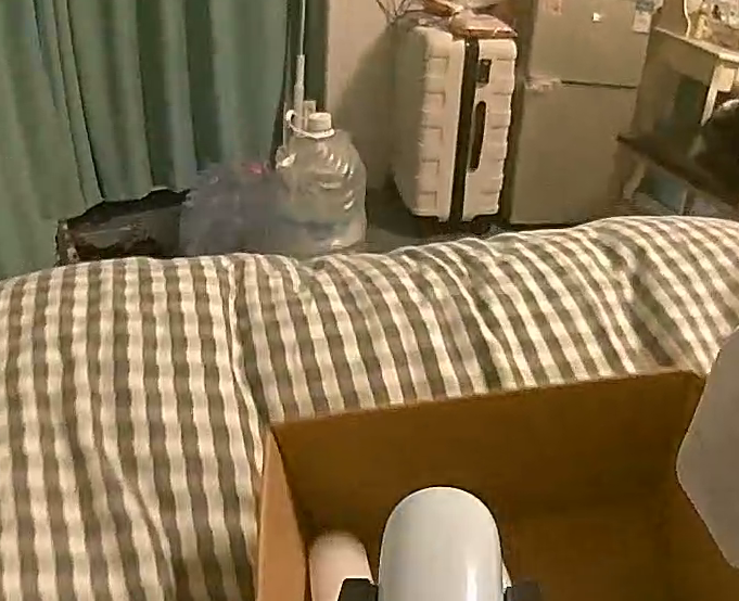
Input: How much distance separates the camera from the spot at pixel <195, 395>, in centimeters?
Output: Estimated at 39.0 cm.
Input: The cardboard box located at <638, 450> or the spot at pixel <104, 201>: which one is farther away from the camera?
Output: The spot at pixel <104, 201>, by depth.
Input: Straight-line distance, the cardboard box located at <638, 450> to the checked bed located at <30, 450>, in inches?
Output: roughly 13.4 in
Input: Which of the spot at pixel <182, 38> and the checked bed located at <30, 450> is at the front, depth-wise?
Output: The checked bed located at <30, 450> is nearer the lens.
